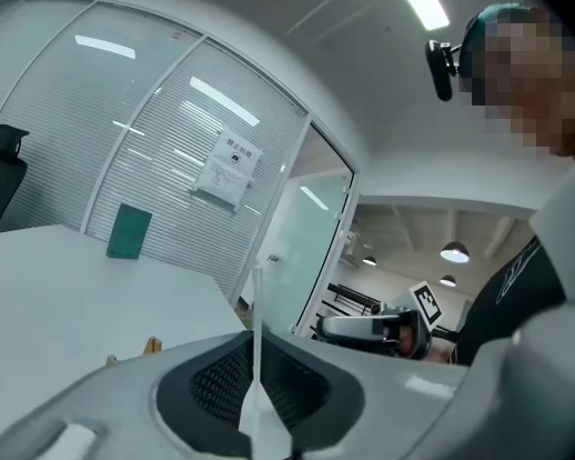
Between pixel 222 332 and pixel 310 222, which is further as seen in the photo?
pixel 310 222

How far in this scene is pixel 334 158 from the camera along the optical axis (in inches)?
74.65

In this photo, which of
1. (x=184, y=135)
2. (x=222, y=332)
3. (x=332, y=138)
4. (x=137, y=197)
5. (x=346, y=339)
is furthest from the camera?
(x=332, y=138)

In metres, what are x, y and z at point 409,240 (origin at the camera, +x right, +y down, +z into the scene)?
(3.815, 0.248, 4.830)

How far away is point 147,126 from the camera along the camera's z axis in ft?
2.396

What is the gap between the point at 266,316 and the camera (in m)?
2.047

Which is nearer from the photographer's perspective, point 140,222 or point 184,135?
point 140,222

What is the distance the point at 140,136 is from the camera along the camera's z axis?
0.715 m

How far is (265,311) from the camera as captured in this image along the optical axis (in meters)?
2.093

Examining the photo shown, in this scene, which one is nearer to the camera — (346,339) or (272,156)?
(346,339)

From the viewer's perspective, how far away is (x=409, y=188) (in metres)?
1.690

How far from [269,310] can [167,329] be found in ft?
6.322

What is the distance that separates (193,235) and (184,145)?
0.590 m

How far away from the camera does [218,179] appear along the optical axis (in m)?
1.033

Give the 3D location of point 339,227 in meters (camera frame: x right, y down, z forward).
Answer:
(0.596, -0.037, 1.944)

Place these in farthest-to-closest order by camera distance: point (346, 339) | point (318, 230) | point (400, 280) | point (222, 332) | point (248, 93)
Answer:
point (400, 280) > point (318, 230) > point (248, 93) > point (222, 332) > point (346, 339)

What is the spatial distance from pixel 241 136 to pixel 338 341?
1.303 meters

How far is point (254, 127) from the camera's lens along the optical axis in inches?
46.25

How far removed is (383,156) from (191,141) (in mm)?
2240

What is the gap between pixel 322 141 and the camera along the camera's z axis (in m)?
1.736

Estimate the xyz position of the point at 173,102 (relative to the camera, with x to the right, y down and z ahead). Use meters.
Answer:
(-0.689, -0.859, 0.807)

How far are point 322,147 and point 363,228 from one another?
4.038 meters

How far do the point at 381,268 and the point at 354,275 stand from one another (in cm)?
95.1
